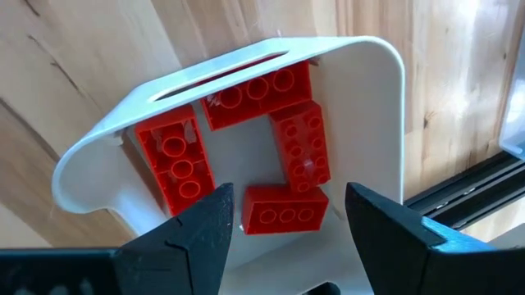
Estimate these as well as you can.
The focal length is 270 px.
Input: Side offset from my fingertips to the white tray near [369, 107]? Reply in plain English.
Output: The lateral shift required before the jaws line up with the white tray near [369, 107] is 1.7 inches right.
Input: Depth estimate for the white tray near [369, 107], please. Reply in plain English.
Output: Seen from the camera, the white tray near [369, 107] lies at a depth of 5.5 inches.
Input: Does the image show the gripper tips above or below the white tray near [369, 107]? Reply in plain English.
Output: In the image, the gripper tips are below the white tray near [369, 107].
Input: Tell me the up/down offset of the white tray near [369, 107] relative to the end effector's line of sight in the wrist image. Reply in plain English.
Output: The up/down move of the end effector in its own frame that lines it up with the white tray near [369, 107] is 1.1 inches up.
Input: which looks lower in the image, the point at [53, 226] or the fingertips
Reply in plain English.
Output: In the image, the point at [53, 226] appears lower than the fingertips.
